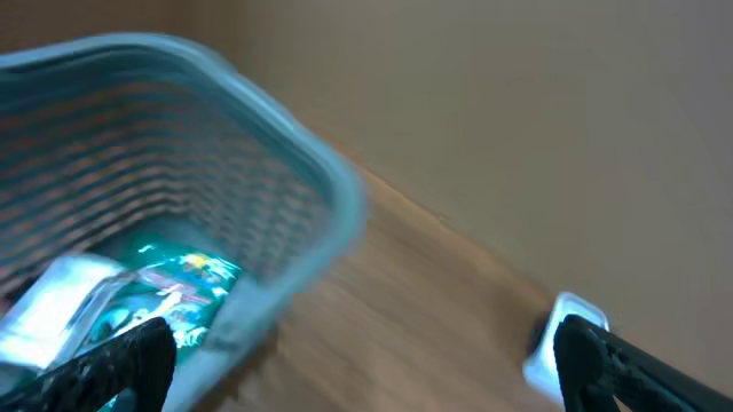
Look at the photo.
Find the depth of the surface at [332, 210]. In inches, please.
About 12 inches
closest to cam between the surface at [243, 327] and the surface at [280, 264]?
The surface at [243, 327]
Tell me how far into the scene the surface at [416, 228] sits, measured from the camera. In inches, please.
About 28 inches
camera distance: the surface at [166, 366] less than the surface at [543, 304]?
Yes
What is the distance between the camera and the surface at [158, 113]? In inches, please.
About 16 inches
